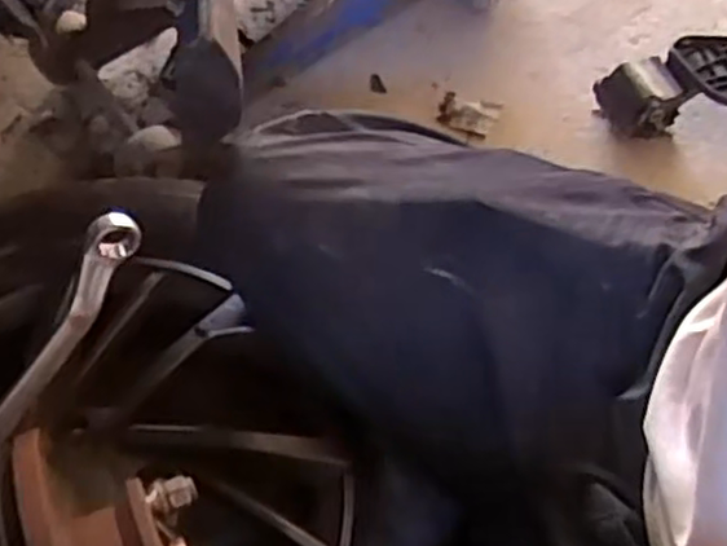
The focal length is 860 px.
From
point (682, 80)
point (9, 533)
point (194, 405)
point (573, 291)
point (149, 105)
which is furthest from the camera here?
point (149, 105)

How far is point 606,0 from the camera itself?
1.072 metres

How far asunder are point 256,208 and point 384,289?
10.5 centimetres

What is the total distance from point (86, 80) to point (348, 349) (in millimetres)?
618

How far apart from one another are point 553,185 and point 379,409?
0.191m

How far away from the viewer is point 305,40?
3.329 feet

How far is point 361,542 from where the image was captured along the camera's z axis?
629 mm

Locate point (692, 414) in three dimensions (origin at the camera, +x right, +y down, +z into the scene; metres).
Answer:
(0.175, 0.075, 0.453)

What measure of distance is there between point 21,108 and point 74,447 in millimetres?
526

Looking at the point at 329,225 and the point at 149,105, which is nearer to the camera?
the point at 329,225

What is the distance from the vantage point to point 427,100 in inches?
40.04

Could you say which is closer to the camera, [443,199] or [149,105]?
[443,199]

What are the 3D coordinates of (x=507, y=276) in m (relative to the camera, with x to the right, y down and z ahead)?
(0.092, 0.002, 0.547)

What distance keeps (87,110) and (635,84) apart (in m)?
0.635

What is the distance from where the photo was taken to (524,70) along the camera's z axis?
40.76 inches

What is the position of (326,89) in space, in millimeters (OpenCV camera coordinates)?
(-45, -223, 1057)

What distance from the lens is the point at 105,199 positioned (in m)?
0.787

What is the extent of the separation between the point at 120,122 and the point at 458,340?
0.634 metres

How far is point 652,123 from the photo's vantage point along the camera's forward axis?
0.930m

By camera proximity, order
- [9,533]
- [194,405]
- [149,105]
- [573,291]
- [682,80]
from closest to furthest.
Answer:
[9,533] → [573,291] → [194,405] → [682,80] → [149,105]

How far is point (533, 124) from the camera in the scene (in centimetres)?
99.8

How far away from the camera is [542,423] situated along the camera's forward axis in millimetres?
524

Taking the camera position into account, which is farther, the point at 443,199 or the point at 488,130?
the point at 488,130
